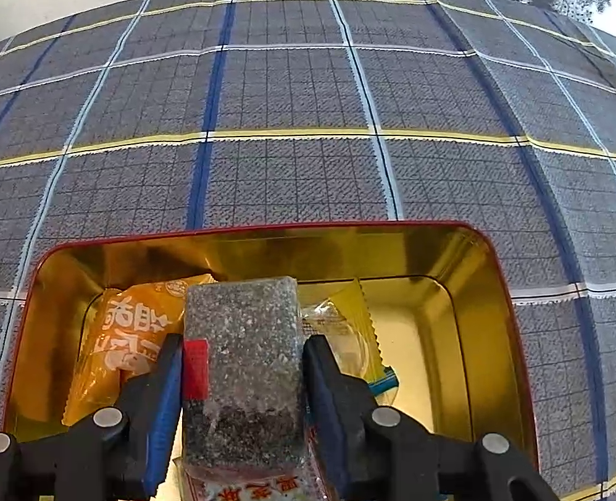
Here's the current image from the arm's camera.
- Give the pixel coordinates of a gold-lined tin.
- (450,262)
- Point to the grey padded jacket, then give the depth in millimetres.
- I can't see the grey padded jacket here.
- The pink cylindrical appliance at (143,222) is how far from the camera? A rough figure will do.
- I don't see any pink cylindrical appliance in this image.
